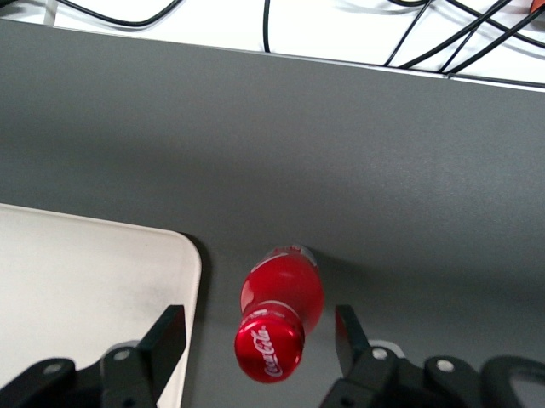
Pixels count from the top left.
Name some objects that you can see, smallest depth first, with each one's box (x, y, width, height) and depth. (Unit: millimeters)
- red Coca-Cola bottle: [234, 246, 90, 136]; 157 mm
- white plastic tray: [0, 204, 201, 204]; 321 mm

